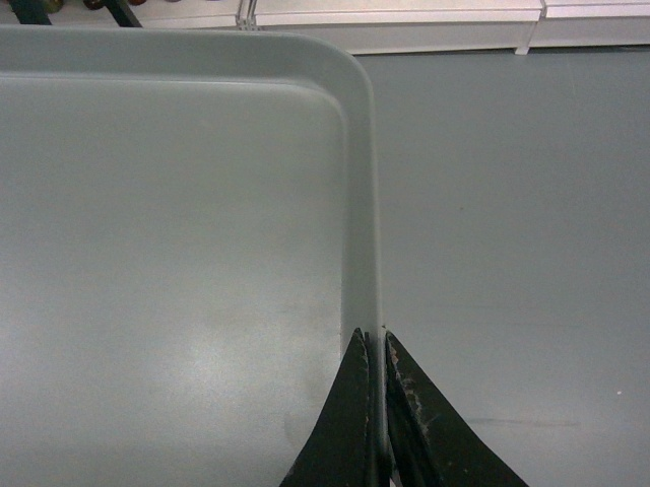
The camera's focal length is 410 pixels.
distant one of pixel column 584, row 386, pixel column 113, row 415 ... Pixel column 584, row 386
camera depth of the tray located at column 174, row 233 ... 0.125 metres
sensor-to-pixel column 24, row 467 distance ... 0.095 metres
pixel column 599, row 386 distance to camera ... 0.874 metres
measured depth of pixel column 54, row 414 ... 0.099 metres
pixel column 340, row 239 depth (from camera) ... 0.125 metres
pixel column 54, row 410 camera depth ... 0.100 metres
